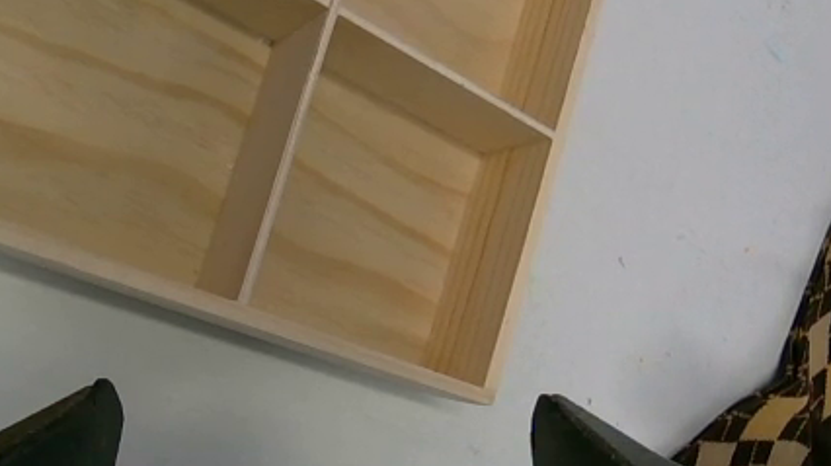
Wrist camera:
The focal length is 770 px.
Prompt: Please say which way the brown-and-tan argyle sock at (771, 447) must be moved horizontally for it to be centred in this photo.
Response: left

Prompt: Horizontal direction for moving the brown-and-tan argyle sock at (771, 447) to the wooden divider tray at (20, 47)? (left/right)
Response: left

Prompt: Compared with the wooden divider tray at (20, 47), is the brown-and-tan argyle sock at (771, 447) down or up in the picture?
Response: down

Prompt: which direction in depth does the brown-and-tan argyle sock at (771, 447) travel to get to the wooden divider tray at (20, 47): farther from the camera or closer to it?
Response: closer

